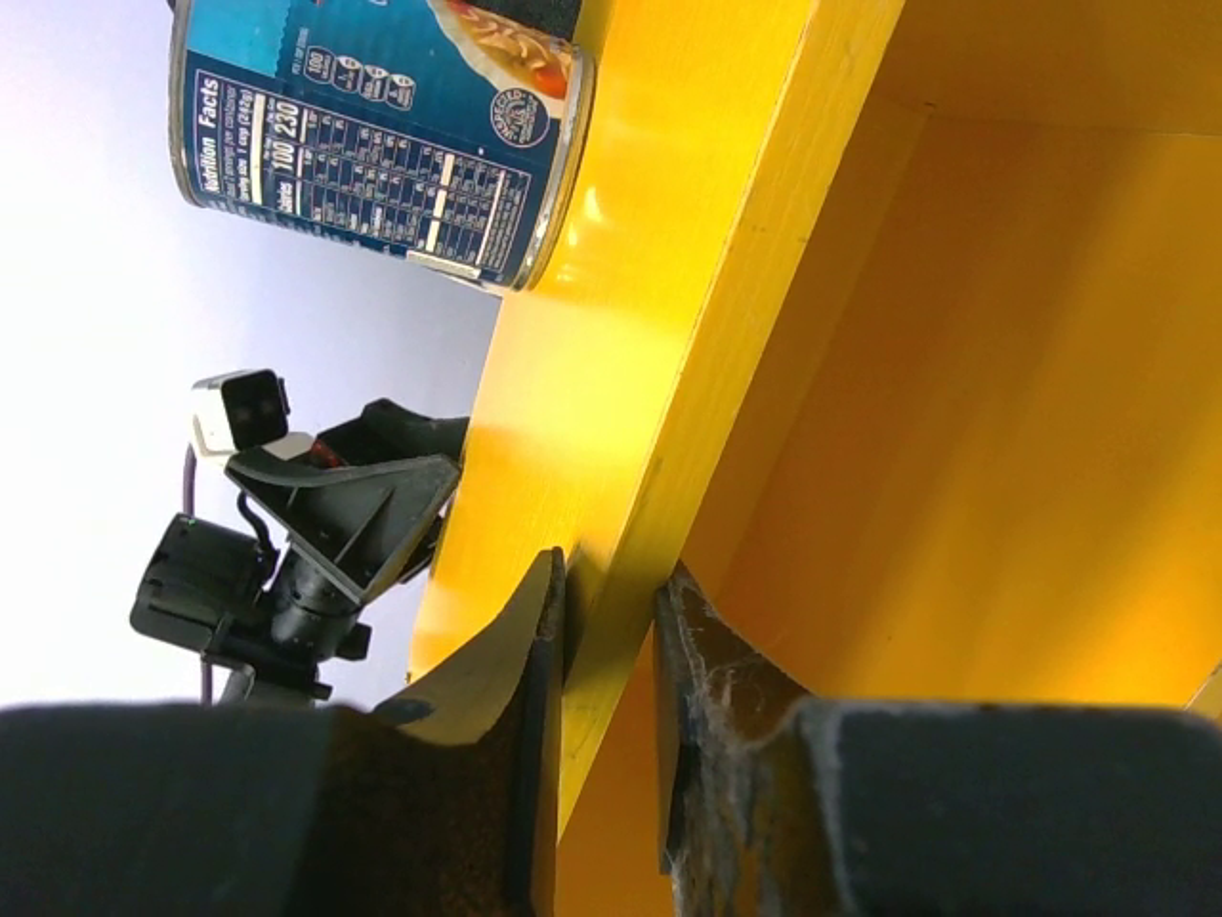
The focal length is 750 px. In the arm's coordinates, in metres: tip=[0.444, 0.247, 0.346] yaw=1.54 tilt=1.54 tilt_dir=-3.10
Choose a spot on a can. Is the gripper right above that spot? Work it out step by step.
Can: pixel (405, 128)
Going straight down, the gripper lands at: (1143, 662)
Gap right in the picture ≈ -0.010 m
Gap up in the picture ≈ 0.134 m
Picture right, in the arm's axes = (cos(yaw), sin(yaw)) = (cos(1.54), sin(1.54)) = (0.031, 1.000)
Picture up, in the arm's axes = (-sin(yaw), cos(yaw)) = (-1.000, 0.031)
Move = gap right × picture right + gap up × picture up = -0.010 × (0.031, 1.000) + 0.134 × (-1.000, 0.031) = (-0.134, -0.006) m
Target = tip + move = (0.444, 0.247) + (-0.134, -0.006) = (0.310, 0.241) m
Distance to move = √((-0.134)² + (-0.006)²) = 0.134 m
Lined up (within 0.02 m)? 0.134 ≥ 0.02, so no
